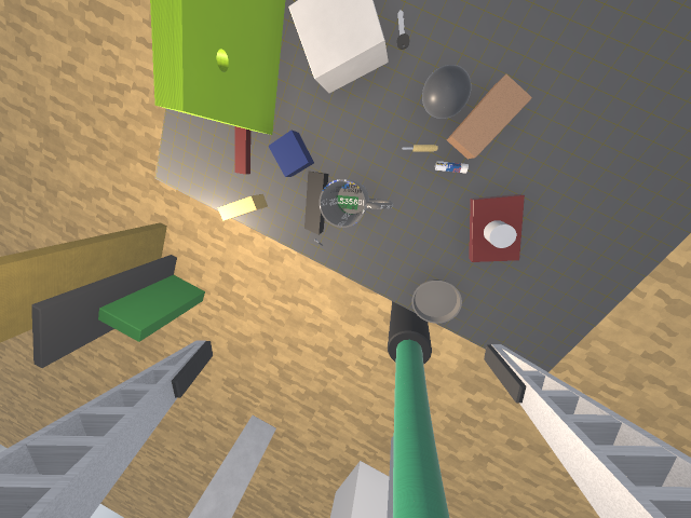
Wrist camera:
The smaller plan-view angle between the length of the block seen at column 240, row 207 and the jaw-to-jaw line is 18 deg.
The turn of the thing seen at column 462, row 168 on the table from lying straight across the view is 6 deg.
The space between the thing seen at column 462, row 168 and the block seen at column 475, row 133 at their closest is 0.8 cm.
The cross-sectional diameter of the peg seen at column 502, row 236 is 3.7 cm.
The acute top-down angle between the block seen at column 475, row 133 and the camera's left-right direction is 51 deg.
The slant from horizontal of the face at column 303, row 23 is 0 deg.
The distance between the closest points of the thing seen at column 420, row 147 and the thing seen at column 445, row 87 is 3.9 cm.
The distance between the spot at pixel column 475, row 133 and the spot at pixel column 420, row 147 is 8.5 cm.
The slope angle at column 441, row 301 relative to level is 0 deg.
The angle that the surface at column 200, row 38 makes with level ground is 90 deg.
